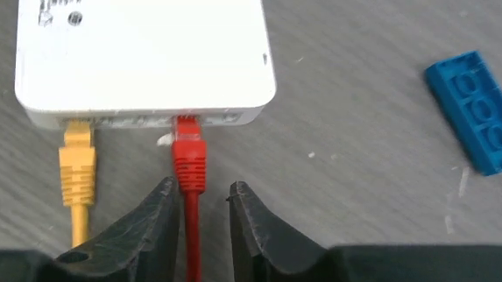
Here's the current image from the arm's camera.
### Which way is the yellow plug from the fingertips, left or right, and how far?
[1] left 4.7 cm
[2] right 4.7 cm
[1] left 4.7 cm

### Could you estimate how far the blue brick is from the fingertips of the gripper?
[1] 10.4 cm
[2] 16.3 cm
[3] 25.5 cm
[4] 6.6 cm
[2] 16.3 cm

